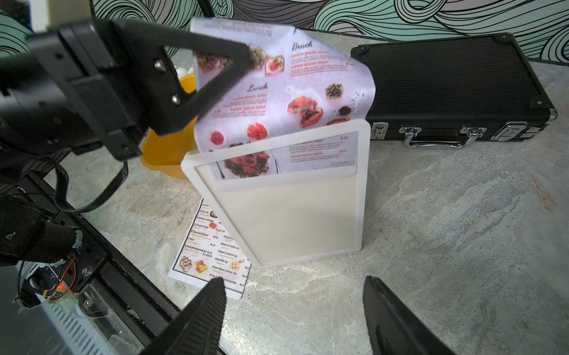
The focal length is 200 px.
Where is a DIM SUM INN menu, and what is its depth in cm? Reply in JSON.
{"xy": [210, 254], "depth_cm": 34.3}
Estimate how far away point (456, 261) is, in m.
0.286
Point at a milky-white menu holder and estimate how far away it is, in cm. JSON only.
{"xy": [297, 221], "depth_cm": 23.9}
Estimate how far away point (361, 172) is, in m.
0.197
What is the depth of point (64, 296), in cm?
34.4
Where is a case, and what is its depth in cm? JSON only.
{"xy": [459, 90], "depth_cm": 34.2}
